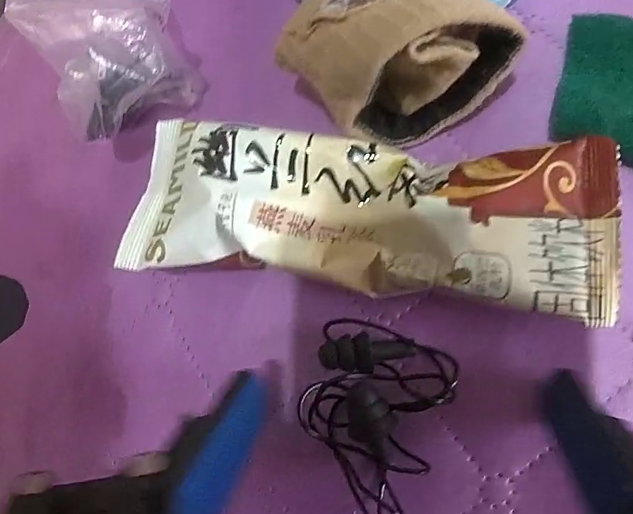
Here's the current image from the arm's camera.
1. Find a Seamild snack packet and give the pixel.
[373, 229]
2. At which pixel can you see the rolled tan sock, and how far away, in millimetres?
[401, 52], 113 mm
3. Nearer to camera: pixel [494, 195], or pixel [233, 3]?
Going with pixel [494, 195].
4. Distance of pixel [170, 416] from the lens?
About 152 mm from the camera.
